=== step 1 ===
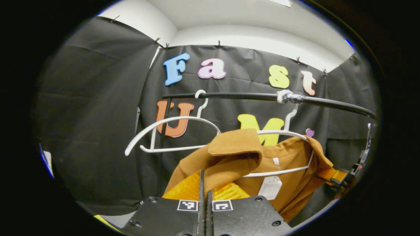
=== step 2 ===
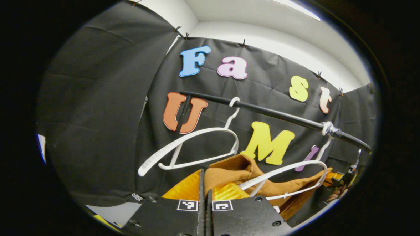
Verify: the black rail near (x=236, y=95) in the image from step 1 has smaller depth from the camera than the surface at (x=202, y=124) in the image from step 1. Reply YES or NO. YES
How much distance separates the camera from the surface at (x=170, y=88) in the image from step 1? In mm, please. 843 mm
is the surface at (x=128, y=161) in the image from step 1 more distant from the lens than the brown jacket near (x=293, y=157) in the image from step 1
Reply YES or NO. YES
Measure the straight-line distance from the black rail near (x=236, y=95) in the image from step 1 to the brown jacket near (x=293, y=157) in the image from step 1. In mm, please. 203 mm
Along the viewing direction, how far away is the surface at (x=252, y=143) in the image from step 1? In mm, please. 127 mm
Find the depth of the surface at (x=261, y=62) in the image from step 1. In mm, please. 735 mm
